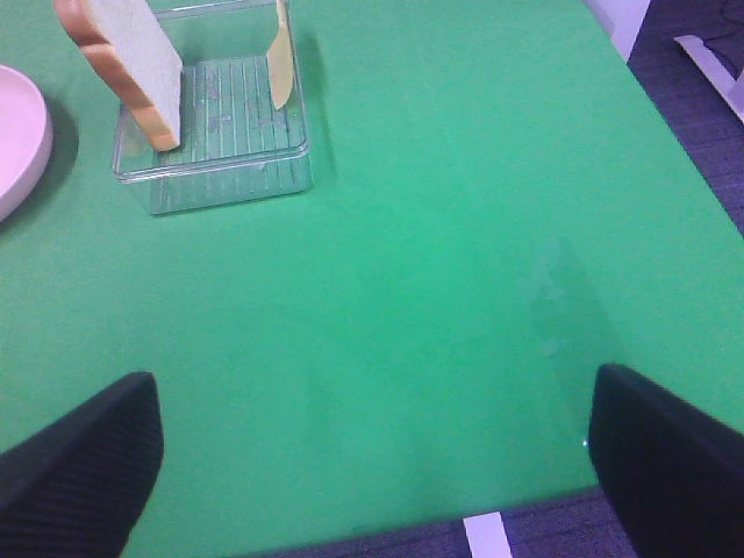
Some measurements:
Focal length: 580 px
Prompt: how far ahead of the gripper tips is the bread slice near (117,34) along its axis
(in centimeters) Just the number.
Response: 32.1

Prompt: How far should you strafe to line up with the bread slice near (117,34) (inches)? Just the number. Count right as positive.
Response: -6.4

